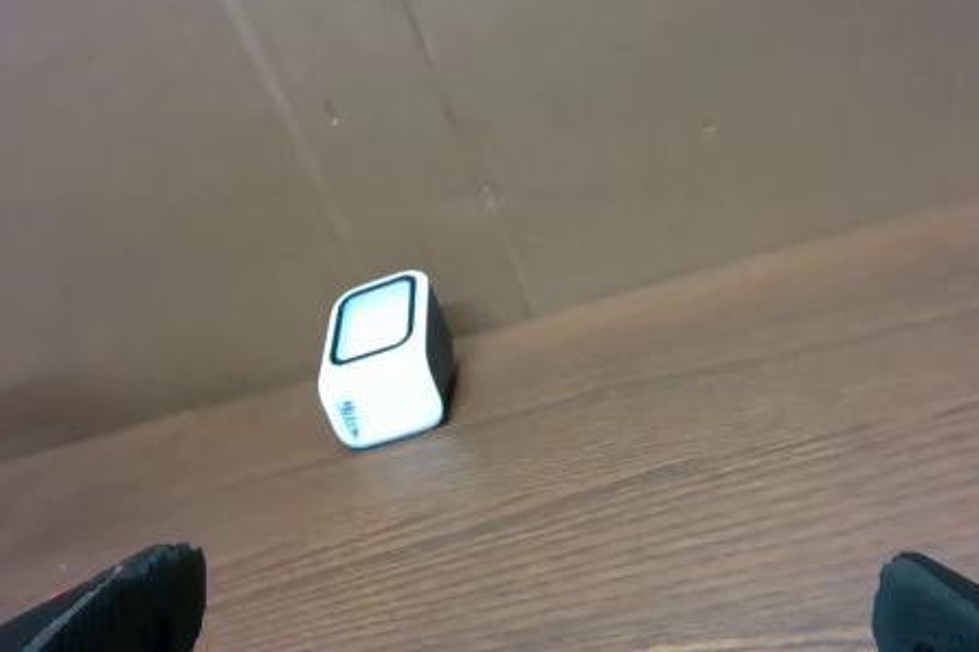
Question: From this vantage point, how far off is the boxy white scanner in m? Return JSON.
Answer: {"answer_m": 0.523}

Question: Is the boxy white scanner rightward of where the gripper currently is? Return JSON.
Answer: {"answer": false}

